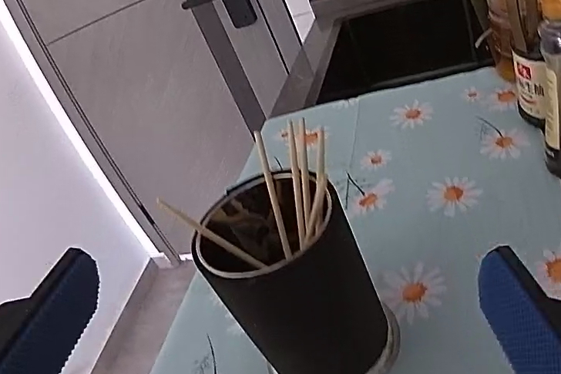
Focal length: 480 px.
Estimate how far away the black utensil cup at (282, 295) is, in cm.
33.3
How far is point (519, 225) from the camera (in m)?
0.41
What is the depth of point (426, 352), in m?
0.35
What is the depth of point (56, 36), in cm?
146.0
